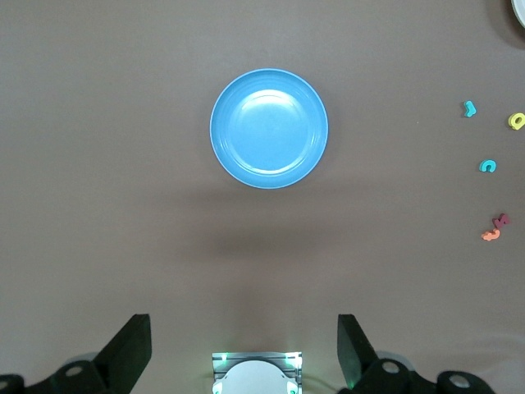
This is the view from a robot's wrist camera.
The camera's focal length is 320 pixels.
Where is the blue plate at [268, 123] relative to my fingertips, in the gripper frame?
Right 1.6 cm; up 16.0 cm; forward 39.5 cm

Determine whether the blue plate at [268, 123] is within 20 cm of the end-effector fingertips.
No

